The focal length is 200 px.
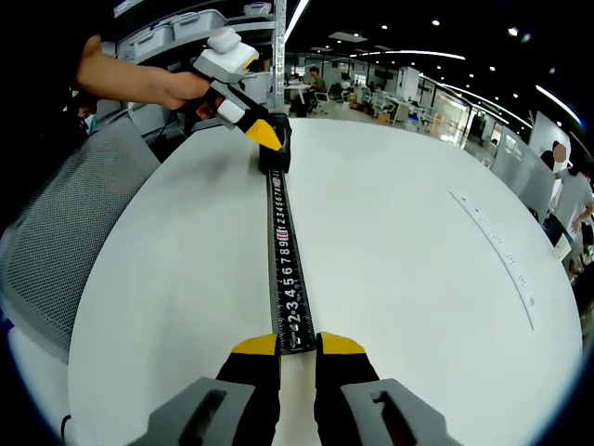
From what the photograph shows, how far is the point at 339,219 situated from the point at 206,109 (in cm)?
24.4

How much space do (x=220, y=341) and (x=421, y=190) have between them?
0.34 metres

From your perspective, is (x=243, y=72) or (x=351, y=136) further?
(x=351, y=136)

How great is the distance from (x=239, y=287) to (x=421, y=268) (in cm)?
17.4

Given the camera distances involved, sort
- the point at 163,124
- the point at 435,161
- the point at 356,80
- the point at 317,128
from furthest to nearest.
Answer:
the point at 356,80 > the point at 163,124 > the point at 317,128 > the point at 435,161

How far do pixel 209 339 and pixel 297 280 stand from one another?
0.08 metres

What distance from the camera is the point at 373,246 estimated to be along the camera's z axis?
18.8 cm

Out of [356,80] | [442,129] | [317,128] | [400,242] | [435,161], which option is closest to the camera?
[400,242]

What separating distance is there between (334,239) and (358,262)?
0.04 meters

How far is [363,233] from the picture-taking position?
200 millimetres

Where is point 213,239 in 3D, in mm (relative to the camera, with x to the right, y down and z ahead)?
(-89, 2, 189)

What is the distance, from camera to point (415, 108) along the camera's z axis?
339.5 centimetres

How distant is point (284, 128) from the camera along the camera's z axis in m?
0.25

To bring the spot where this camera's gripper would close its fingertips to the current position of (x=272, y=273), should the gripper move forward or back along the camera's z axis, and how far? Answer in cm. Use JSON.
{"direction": "forward", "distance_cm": 3.2}

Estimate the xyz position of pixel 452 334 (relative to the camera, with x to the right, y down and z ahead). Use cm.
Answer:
(13.8, 8.7, 12.1)

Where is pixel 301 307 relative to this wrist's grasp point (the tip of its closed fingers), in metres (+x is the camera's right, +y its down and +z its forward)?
(-0.003, -0.014, 0.001)

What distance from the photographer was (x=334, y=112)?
12.630 feet

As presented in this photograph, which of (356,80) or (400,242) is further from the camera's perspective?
(356,80)

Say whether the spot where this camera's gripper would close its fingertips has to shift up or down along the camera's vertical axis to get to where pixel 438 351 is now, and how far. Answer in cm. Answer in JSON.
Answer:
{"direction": "down", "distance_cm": 3.4}

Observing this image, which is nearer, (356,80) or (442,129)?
(442,129)

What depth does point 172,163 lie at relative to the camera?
0.34 m

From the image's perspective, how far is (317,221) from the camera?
0.692ft

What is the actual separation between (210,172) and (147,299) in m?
0.23

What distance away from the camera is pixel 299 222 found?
0.21 metres

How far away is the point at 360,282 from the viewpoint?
160mm

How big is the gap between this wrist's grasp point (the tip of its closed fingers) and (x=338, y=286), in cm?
4.7

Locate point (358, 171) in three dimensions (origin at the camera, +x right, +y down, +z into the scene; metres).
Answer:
(0.096, -0.107, 0.298)
